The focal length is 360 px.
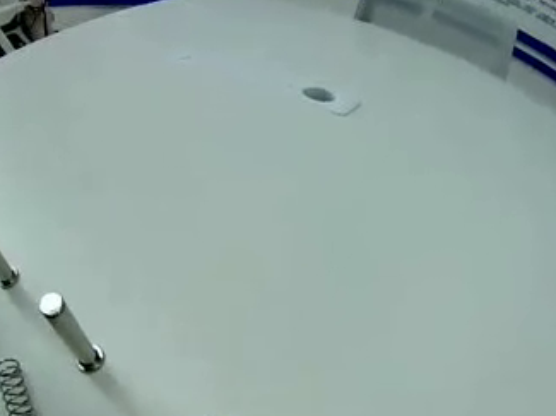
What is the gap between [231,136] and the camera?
1.109 ft

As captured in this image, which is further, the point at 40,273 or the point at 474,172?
the point at 474,172

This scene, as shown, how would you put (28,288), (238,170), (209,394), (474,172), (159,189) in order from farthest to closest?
(474,172) > (238,170) > (159,189) > (28,288) > (209,394)

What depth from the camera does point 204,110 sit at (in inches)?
14.66

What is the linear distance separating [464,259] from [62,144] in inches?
14.87

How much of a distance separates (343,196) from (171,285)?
0.500 feet

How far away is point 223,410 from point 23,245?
186mm

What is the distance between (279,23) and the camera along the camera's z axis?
0.72m

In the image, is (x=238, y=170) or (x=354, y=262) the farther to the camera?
(x=238, y=170)

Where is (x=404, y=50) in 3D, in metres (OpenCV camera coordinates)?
(0.280, -0.345, 0.699)

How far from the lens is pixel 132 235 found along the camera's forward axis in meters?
0.23

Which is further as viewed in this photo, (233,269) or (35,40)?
(35,40)

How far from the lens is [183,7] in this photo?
32.19 inches

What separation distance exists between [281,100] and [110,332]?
0.32 meters

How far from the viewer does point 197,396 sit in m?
0.16

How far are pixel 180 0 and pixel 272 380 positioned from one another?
1.05m

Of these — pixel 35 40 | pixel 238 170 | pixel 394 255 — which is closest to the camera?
pixel 394 255

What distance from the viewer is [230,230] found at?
24.7 cm

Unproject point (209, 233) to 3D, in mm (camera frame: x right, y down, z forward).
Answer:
(-46, 17, 242)

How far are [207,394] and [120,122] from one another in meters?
0.29

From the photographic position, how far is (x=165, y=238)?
0.23 m

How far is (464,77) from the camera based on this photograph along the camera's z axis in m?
0.64

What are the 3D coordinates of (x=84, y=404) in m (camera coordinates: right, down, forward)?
(-0.097, 0.099, 0.144)
